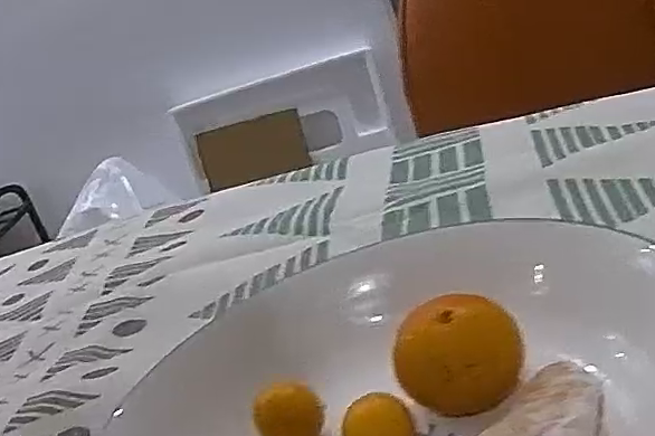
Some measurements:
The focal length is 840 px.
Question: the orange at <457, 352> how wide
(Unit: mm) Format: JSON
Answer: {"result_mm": 41}

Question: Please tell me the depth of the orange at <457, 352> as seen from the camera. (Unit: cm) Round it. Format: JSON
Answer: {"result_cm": 26}

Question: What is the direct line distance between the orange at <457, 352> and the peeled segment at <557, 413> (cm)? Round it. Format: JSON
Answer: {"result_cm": 4}

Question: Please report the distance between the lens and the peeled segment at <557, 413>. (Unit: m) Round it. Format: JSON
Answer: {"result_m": 0.23}

